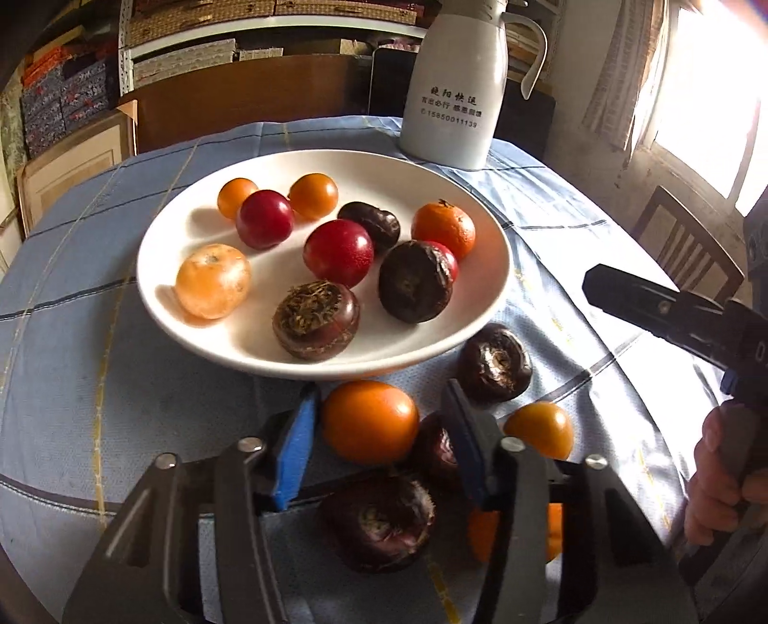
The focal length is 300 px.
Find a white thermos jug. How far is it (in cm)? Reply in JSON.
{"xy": [460, 70], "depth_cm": 27.1}
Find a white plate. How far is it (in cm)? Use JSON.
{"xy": [241, 341], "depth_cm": 13.7}
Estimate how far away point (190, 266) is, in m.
0.124
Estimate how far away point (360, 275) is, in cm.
16.0
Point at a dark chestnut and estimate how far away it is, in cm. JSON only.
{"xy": [316, 321], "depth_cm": 12.6}
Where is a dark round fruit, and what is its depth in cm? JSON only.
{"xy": [414, 274], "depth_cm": 14.6}
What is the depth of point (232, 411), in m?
0.127
